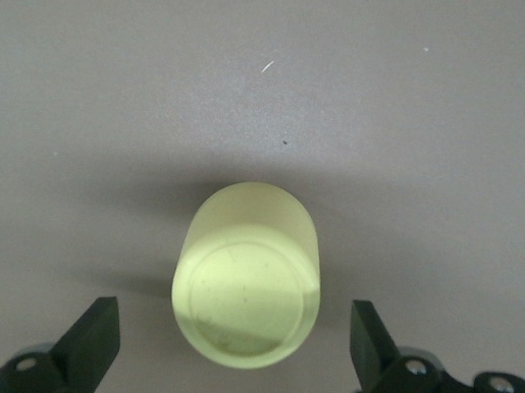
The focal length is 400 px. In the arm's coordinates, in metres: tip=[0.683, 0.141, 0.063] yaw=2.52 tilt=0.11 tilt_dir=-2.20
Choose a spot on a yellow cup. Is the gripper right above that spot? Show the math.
Yellow cup: pixel (247, 281)
Where the gripper would land: (238, 309)
Error right in the picture ≈ 0.004 m
Error up in the picture ≈ 0.018 m
Picture right, in the arm's axes = (cos(yaw), sin(yaw)) = (cos(2.52), sin(2.52)) = (-0.813, 0.582)
Picture up, in the arm's axes = (-sin(yaw), cos(yaw)) = (-0.582, -0.813)
Move = error right × picture right + error up × picture up = 0.004 × (-0.813, 0.582) + 0.018 × (-0.582, -0.813) = (-0.014, -0.012) m
Target = tip + move = (0.683, 0.141) + (-0.014, -0.012) = (0.669, 0.129) m
Distance to move = √((-0.014)² + (-0.012)²) = 0.018 m
Lined up (within 0.02 m)? 0.018 < 0.02, so yes
